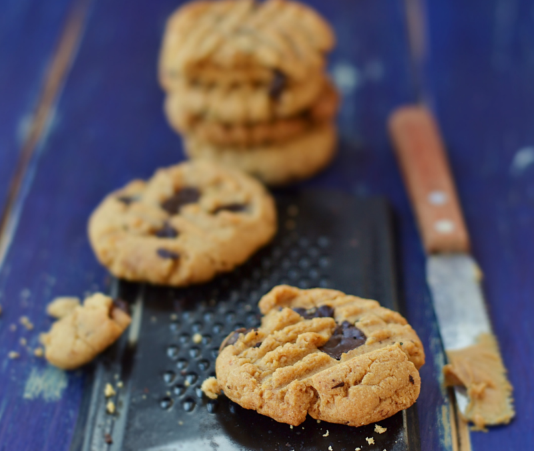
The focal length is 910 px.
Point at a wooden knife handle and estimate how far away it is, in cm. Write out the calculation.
Location: (428, 180)
Endpoints: (406, 106), (450, 252)
Size in pixels = √((450 - 406)² + (252 - 106)²) = 152 px
True size ≈ 6.4 cm
Depth = focal length · true size / size in pixels = 910 · 6.4 / 152 = 38.3 cm
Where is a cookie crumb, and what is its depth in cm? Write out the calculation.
Location: (62, 306)
Endpoints: (46, 312), (79, 299)
Size in pixels = √((79 - 46)² + (312 - 299)²) = 35 px
True size ≈ 1.3 cm
Depth = focal length · true size / size in pixels = 910 · 1.3 / 35 = 33.8 cm
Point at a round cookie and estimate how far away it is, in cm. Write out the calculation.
Location: (321, 359)
Endpoints: (217, 359), (423, 359)
Size in pixels = 423 - 217 = 206 px
True size ≈ 6.6 cm
Depth = focal length · true size / size in pixels = 910 · 6.6 / 206 = 29.2 cm
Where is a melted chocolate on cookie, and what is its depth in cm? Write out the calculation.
Location: (343, 340)
Endpoints: (324, 352), (360, 330)
Size in pixels = √((360 - 324)² + (352 - 330)²) = 42 px
True size ≈ 1.4 cm
Depth = focal length · true size / size in pixels = 910 · 1.4 / 42 = 30.3 cm
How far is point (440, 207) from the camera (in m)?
0.372
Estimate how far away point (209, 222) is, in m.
0.346
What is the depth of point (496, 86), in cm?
45.5
